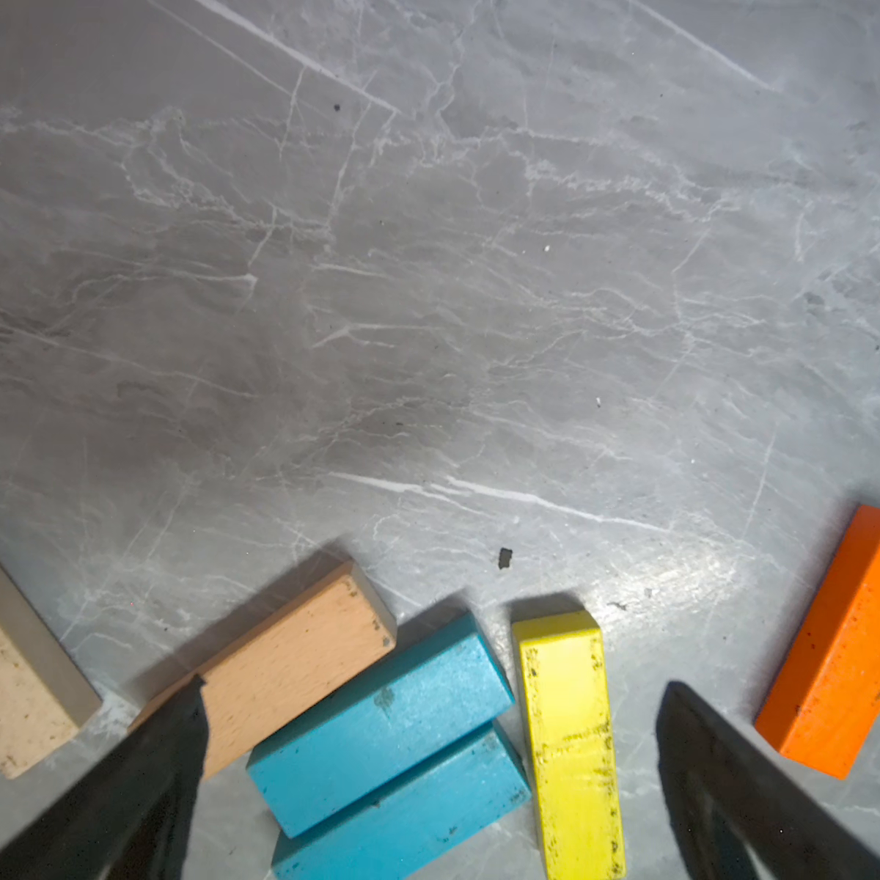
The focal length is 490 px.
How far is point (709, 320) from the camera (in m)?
0.173
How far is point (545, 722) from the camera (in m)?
0.169
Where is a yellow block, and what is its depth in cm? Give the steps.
Position in the image: (562, 643)
Edge pixels: (533, 754), (612, 743)
Apparent size = √((612 − 533)² + (754 − 743)²) = 80 px
Physical size ≈ 2.8 cm
Depth = focal length × physical size / apparent size = 490 × 2.8 / 80 = 17.1 cm
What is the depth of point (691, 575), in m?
0.183
